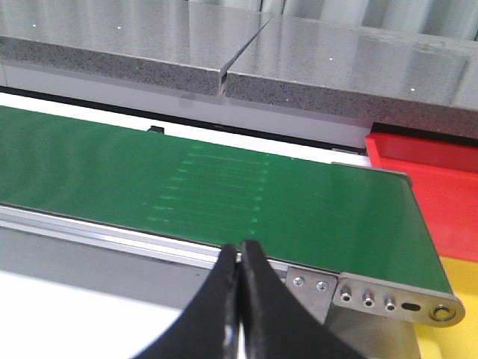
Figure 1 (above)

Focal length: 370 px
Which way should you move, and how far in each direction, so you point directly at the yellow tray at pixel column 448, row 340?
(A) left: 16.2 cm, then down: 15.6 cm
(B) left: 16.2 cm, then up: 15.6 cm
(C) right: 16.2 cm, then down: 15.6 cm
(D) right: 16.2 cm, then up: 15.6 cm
(C) right: 16.2 cm, then down: 15.6 cm
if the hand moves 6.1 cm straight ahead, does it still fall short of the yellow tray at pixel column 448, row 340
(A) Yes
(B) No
(A) Yes
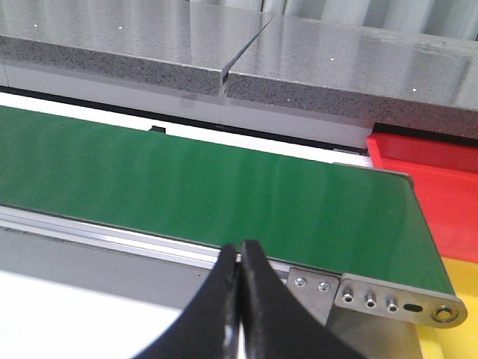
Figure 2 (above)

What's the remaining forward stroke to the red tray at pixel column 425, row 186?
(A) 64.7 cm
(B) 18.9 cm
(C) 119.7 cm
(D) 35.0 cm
(D) 35.0 cm
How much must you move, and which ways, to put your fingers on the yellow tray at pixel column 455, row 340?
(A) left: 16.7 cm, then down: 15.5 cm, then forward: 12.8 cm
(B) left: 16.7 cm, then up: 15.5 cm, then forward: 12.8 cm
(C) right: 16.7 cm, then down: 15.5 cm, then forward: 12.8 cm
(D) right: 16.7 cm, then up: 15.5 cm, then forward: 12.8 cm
(C) right: 16.7 cm, then down: 15.5 cm, then forward: 12.8 cm
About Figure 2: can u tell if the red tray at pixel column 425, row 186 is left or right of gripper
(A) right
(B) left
(A) right
